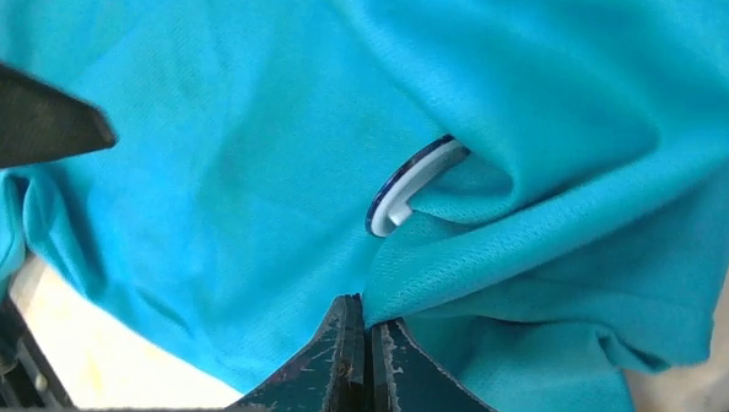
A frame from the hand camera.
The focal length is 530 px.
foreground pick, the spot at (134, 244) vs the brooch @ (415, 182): the brooch @ (415, 182)
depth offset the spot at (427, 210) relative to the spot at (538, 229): 23 mm
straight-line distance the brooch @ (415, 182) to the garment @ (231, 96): 113 mm
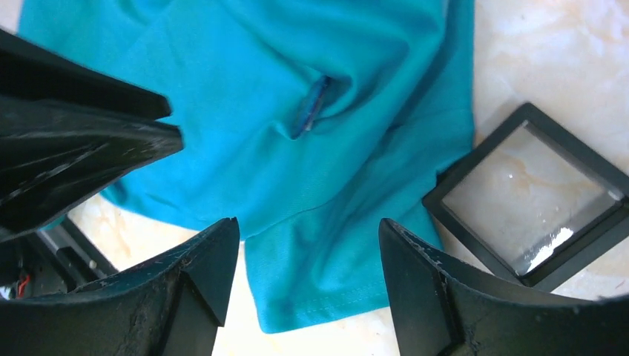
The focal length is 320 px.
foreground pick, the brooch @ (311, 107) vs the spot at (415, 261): the spot at (415, 261)
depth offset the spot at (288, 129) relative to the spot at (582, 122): 60 mm
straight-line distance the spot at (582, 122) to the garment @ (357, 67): 114 mm
